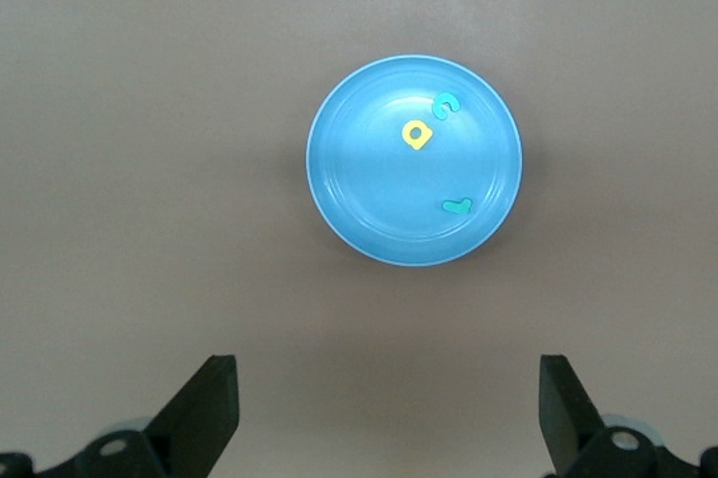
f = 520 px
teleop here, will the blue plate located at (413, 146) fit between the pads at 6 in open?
no
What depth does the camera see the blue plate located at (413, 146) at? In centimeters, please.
48.4
